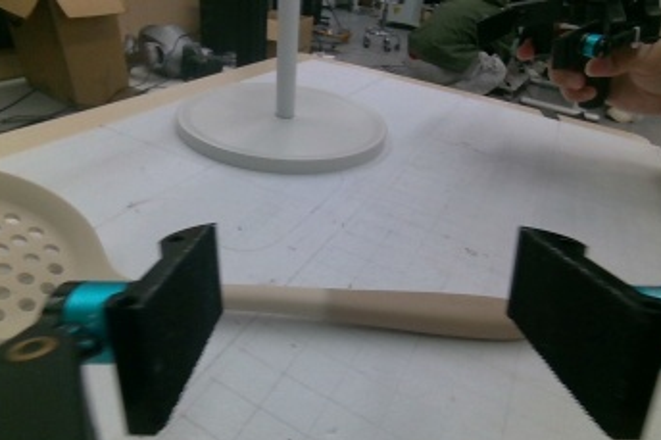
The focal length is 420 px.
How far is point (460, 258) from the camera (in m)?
0.278
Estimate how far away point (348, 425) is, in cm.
17.2
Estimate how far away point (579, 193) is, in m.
0.380
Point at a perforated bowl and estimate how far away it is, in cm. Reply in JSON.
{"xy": [8, 243], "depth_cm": 20.5}
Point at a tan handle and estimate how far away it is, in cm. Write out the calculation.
Position in the image: (462, 316)
Edges: (371, 326), (374, 290)
Apparent span = √((374 − 371)² + (326 − 290)²) = 36 px
Real span ≈ 1.9 cm
Distance from the camera = focal length × real span ÷ apparent span = 420 × 1.9 ÷ 36 = 22.2 cm
